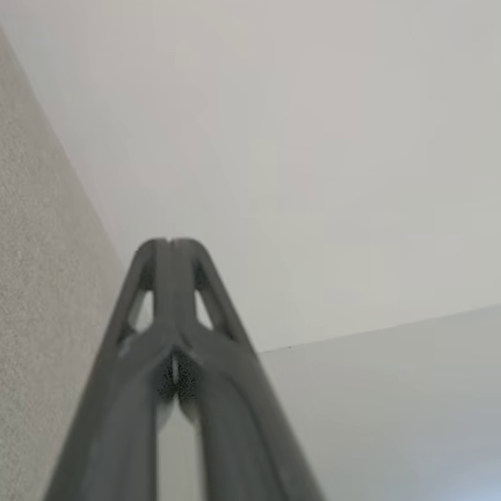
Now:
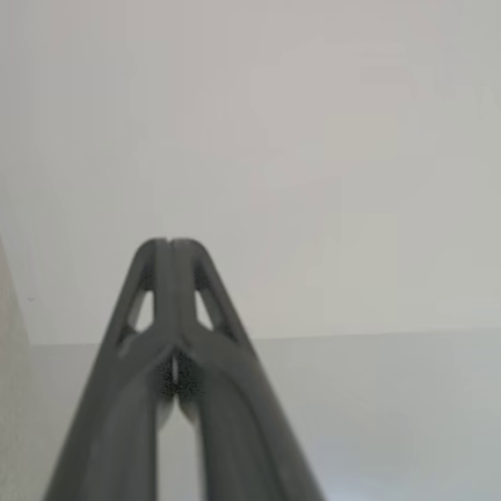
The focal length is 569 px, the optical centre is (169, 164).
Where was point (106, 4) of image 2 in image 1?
[177, 33]
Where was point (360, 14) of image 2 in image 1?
out of view
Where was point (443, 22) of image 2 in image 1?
out of view
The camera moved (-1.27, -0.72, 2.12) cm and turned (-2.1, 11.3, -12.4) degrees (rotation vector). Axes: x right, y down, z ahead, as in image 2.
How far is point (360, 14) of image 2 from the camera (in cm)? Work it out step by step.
Match in image 1: out of view, so can't triangulate
Depth ~ 53.2 cm
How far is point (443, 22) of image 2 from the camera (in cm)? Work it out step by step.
Match in image 1: out of view, so can't triangulate
Depth ~ 52.7 cm
